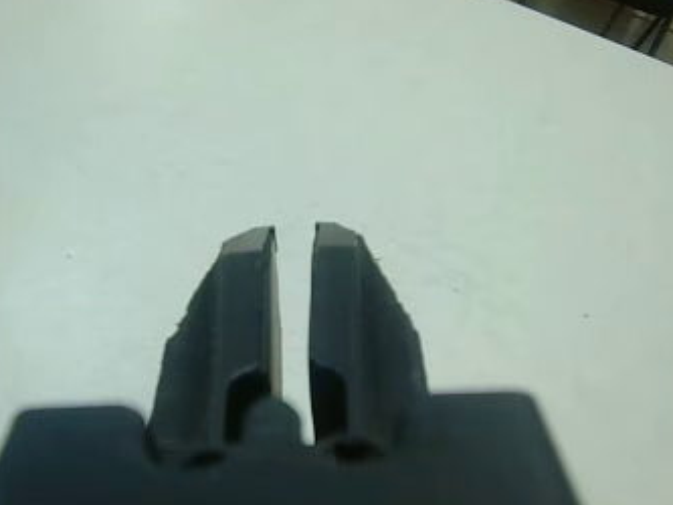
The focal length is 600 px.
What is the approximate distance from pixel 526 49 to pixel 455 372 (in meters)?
0.377

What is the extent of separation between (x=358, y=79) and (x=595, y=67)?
24.9cm

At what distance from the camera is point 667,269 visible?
0.348 meters

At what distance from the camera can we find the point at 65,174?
10.72 inches

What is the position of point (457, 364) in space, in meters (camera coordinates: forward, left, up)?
(0.255, -0.051, -0.047)

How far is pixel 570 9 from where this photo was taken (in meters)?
2.471

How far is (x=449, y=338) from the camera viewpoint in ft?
0.866

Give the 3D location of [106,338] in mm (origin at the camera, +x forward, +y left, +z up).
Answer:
(216, 85, -32)

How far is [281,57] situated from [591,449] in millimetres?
302

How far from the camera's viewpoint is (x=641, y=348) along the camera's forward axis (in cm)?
29.4

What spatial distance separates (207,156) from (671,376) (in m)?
0.247

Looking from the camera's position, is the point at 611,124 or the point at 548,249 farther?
the point at 611,124

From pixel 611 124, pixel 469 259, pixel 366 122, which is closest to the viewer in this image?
pixel 469 259

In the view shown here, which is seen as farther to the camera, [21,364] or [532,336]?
[532,336]

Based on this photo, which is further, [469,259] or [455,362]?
[469,259]

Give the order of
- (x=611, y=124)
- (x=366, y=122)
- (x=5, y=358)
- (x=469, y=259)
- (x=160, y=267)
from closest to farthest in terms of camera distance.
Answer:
(x=5, y=358), (x=160, y=267), (x=469, y=259), (x=366, y=122), (x=611, y=124)

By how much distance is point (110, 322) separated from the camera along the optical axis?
221 mm

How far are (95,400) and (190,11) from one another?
1.050 ft

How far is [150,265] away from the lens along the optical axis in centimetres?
24.7

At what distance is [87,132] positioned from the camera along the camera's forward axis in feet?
0.979

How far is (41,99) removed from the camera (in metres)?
0.307

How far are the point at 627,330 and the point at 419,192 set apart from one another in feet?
0.406

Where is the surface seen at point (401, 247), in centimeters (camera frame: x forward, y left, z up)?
(30.0, -3.2, 0.2)
